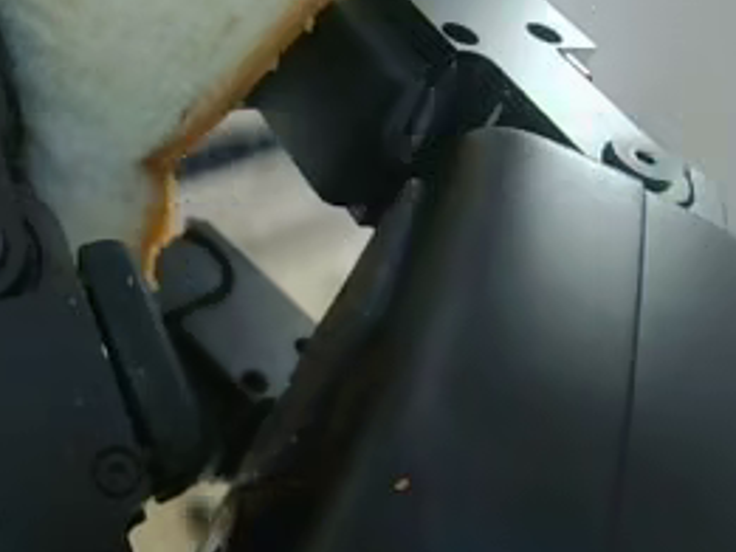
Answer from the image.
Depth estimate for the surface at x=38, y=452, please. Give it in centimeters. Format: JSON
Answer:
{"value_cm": 7.1}
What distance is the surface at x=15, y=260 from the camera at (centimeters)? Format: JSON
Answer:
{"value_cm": 7.6}
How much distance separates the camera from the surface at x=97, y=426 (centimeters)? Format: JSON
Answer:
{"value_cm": 7.3}
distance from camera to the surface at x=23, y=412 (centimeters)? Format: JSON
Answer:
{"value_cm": 7.2}
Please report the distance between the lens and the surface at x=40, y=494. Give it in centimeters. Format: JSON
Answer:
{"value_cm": 7.0}
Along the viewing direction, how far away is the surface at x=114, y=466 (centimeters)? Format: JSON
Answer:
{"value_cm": 7.2}
